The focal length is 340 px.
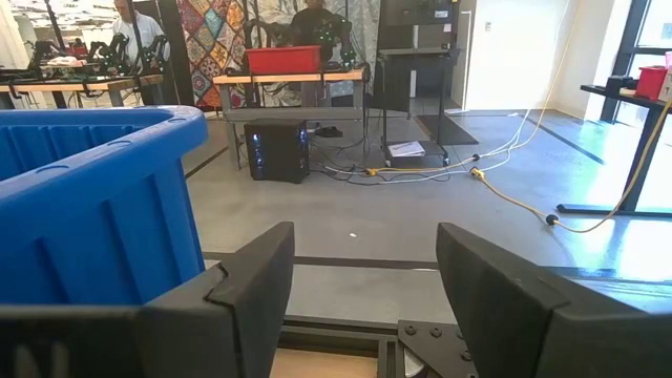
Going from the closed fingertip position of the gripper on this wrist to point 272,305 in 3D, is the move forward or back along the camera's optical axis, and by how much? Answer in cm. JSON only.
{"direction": "back", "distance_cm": 2.9}

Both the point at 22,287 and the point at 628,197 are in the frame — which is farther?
the point at 628,197

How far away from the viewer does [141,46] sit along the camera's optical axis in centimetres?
336.9

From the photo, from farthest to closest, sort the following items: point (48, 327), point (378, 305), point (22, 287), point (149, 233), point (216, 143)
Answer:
point (216, 143), point (378, 305), point (149, 233), point (22, 287), point (48, 327)

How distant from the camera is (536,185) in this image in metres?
2.604

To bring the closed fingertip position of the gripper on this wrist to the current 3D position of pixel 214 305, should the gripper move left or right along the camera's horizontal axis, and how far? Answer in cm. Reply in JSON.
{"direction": "left", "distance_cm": 3.1}

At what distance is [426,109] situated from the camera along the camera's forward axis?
4.912 meters

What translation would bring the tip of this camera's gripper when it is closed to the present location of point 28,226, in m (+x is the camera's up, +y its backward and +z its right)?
(0.006, -0.002, -0.112)

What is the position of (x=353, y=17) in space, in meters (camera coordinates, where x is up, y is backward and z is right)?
(1.549, -3.079, 0.167)

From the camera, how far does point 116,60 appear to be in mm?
3185

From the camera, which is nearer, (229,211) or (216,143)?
(229,211)

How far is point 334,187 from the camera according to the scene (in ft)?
9.223

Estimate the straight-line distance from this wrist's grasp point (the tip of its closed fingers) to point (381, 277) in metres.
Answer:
1.688

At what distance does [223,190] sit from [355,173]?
45.08 inches

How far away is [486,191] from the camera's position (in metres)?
2.582

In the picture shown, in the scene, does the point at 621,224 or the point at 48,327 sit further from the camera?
the point at 621,224

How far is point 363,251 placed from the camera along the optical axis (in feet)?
6.384

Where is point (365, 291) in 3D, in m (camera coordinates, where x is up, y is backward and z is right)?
(-0.500, -1.638, 0.149)

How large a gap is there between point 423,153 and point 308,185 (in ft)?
3.650

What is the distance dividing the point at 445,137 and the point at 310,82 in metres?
1.769

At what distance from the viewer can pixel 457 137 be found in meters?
3.797

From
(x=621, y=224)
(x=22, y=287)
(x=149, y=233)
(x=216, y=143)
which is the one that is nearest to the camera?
(x=22, y=287)

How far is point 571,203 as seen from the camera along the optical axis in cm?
232.5

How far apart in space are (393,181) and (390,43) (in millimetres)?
1232

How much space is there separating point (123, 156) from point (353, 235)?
1994 mm

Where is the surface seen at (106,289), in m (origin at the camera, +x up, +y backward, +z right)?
(-0.046, -0.152, -0.103)

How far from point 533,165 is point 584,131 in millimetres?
1444
